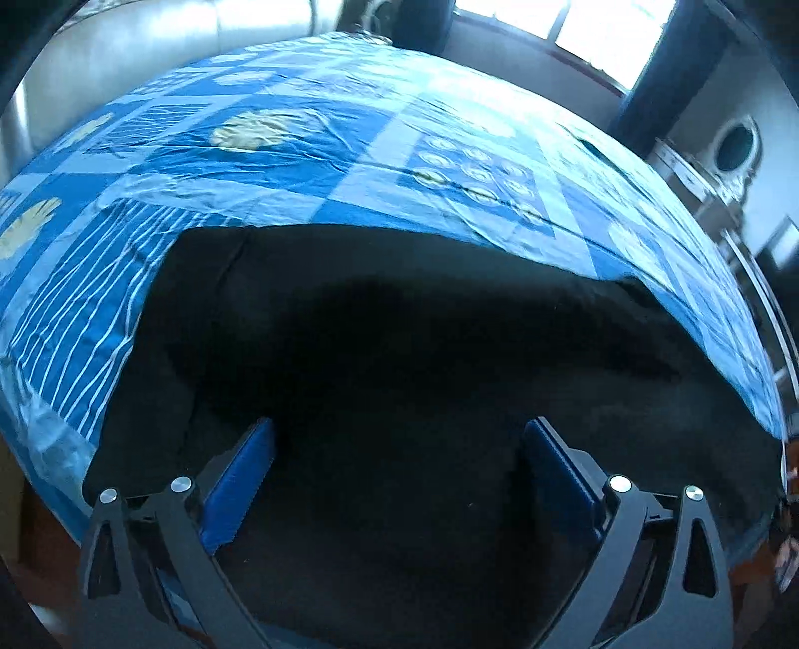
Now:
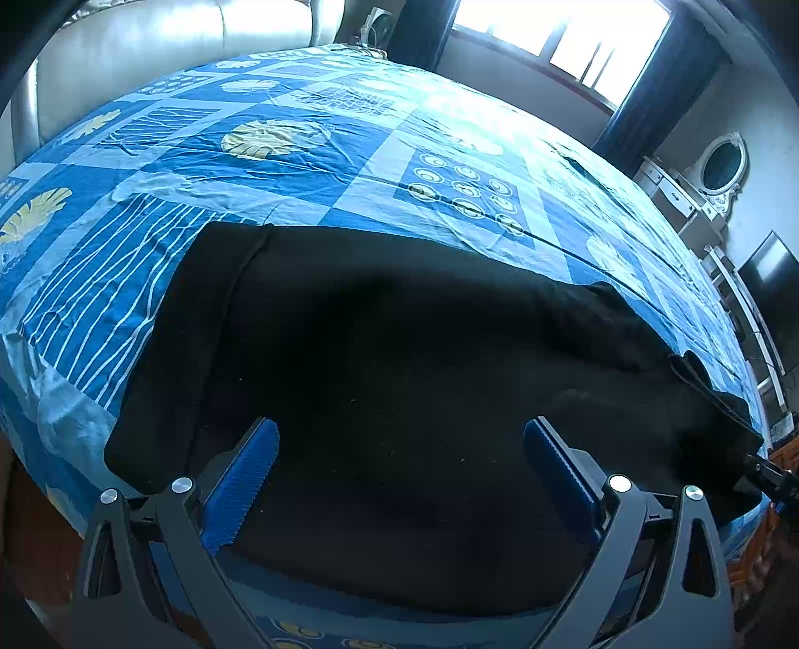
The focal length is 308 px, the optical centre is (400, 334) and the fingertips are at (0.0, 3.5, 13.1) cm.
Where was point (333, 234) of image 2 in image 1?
[317, 234]
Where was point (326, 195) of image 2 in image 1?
[321, 185]
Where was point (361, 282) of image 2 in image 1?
[352, 285]
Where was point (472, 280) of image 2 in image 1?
[486, 280]
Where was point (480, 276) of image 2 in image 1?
[496, 274]
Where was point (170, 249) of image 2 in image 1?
[150, 258]
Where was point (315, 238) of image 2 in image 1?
[298, 239]
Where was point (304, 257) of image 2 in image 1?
[287, 260]
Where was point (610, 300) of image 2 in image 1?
[641, 298]
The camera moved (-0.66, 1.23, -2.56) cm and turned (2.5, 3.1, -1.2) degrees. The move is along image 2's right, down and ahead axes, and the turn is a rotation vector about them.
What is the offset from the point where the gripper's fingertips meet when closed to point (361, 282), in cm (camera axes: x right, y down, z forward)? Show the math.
Same point in image 1: (352, 285)
Lens distortion: small
With the camera's turn undone = (352, 285) rotated by (-2.5, -3.1, 1.2) degrees = (336, 297)
Disparity in x = 336 - 361 = -25 px
Pixels from centre = 336 - 400 = -64 px
Depth = (focal length * move right - pixels from centre * move ahead) / disparity = (308 * (-0.66) - (-64) * (-2.56)) / (-25) = (-203.28 - 163.84) / (-25) = -367.12 / (-25) = 14.7 cm
Right of the camera = (x - centre x) * depth / focal length = (361 - 400) * 14.7 / 308 = -1.9 cm
Down from the camera = (y - centre y) * depth / focal length = (282 - 334) * 14.7 / 308 = -2.5 cm
From the fingertips = (right, down, depth) - fingertips = (-1.9, -2.5, 14.7) - (0.0, 3.5, 13.1) = (-1.9, -6.0, 1.6) cm
Is that point where the fingertips would close? no
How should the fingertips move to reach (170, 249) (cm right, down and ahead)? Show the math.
Same point in image 1: (150, 258)
Lens distortion: too large to triangulate
Estimated depth: about 15.6 cm
Right of the camera: about -15.3 cm
Down from the camera: about -5.6 cm
From the fingertips = (right, down, depth) - fingertips = (-15.3, -5.6, 15.6) - (0.0, 3.5, 13.1) = (-15.3, -9.1, 2.5) cm
Is that point where the fingertips would close? no
